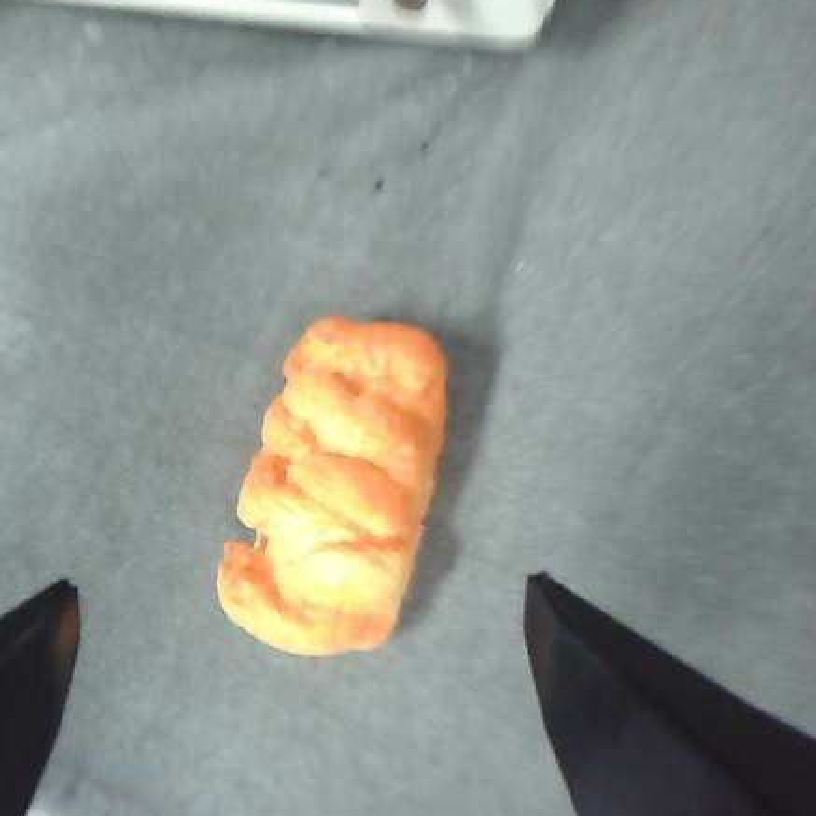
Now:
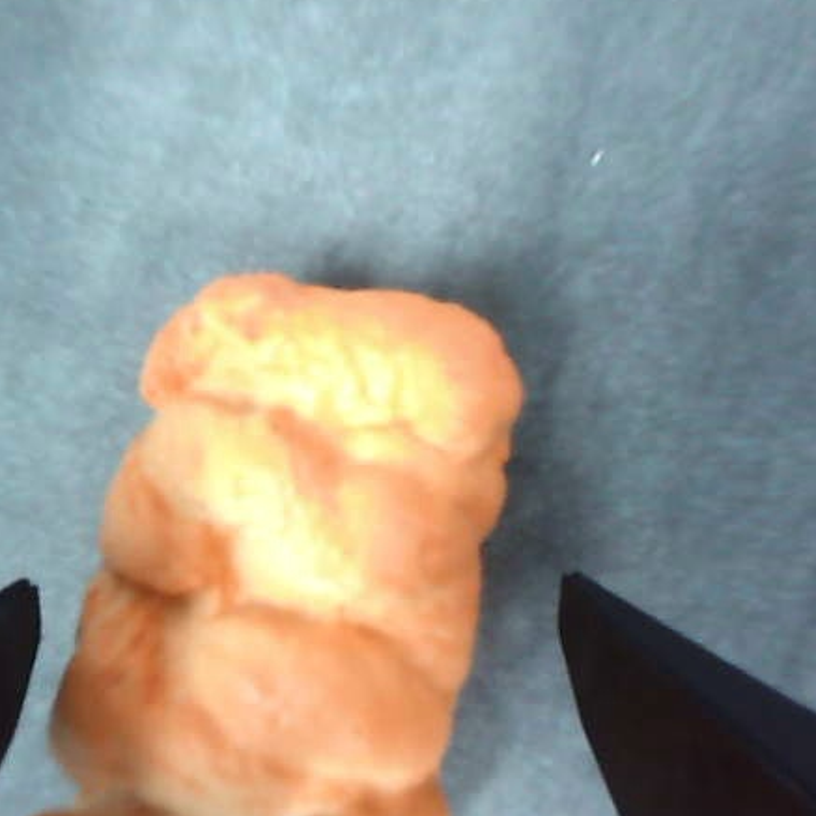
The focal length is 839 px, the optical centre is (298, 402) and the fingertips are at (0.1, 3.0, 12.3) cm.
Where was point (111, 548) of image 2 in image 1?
[267, 435]
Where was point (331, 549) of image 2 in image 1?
[353, 425]
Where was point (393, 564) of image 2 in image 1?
[379, 432]
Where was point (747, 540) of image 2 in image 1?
[590, 455]
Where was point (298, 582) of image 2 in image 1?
[340, 441]
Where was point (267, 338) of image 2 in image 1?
[335, 343]
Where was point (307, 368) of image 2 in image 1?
[350, 355]
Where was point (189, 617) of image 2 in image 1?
[295, 456]
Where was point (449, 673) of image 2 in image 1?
[406, 483]
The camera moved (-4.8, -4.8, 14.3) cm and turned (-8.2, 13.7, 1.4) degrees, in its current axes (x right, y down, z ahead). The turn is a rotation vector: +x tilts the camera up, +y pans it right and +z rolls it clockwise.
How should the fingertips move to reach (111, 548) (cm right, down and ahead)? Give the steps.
Same point in image 1: (267, 435)
Lens distortion: small
Corrected for the turn = (267, 435) rotated by (8.2, -13.7, -1.4) degrees = (59, 316)
Parallax in y = 316 - 548 = -232 px
Pixels from centre = 316 - 402 = -86 px
Depth = (focal length * move down - pixels from centre * move ahead) / parallax = (839 * (-4.8) - (-86) * 14.3) / (-232) = (-4027.2 - (-1229.8)) / (-232) = -2797.4 / (-232) = 12.1 cm
Right of the camera = (x - centre x) * depth / focal length = (111 - 298) * 12.1 / 839 = -2.7 cm
Down from the camera = (y - centre y) * depth / focal length = (548 - 402) * 12.1 / 839 = 2.1 cm
From the fingertips = (right, down, depth) - fingertips = (-2.7, 2.1, 12.1) - (0.1, 3.0, 12.3) = (-2.8, -0.9, -0.2) cm
Would closing now pinch that exact spot? maybe
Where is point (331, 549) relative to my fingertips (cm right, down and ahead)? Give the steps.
Same point in image 1: (353, 425)
Lens distortion: small
Corrected for the turn = (353, 425) rotated by (8.2, -13.7, -1.4) degrees = (149, 305)
Parallax in y = 305 - 549 = -244 px
Pixels from centre = 305 - 402 = -97 px
Depth = (focal length * move down - pixels from centre * move ahead) / parallax = (839 * (-4.8) - (-97) * 14.3) / (-244) = (-4027.2 - (-1387.1)) / (-244) = -2640.1 / (-244) = 10.8 cm
Right of the camera = (x - centre x) * depth / focal length = (331 - 298) * 10.8 / 839 = 0.4 cm
Down from the camera = (y - centre y) * depth / focal length = (549 - 402) * 10.8 / 839 = 1.9 cm
From the fingertips = (right, down, depth) - fingertips = (0.4, 1.9, 10.8) - (0.1, 3.0, 12.3) = (0.3, -1.1, -1.5) cm
Would closing now pinch that exact spot? maybe
